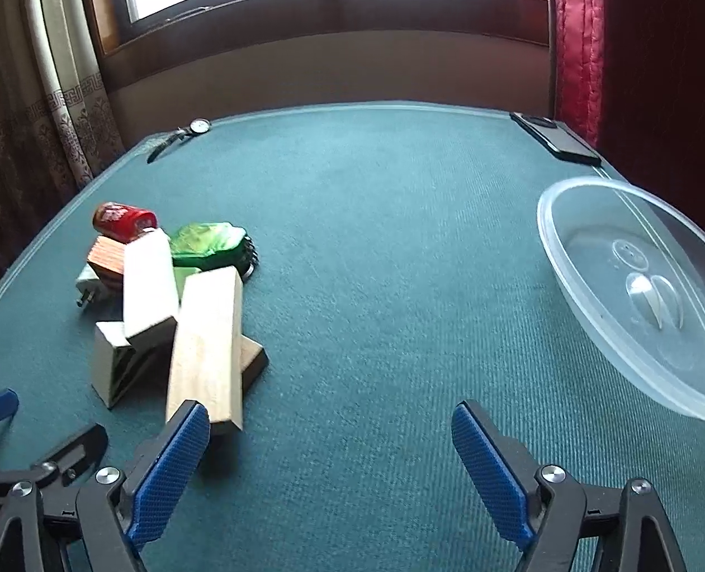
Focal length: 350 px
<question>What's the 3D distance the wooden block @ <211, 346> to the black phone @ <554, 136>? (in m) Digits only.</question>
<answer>0.470</answer>
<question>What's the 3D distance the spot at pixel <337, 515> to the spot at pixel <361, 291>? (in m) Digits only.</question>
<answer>0.122</answer>
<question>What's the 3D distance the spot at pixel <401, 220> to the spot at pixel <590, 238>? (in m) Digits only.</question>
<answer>0.157</answer>
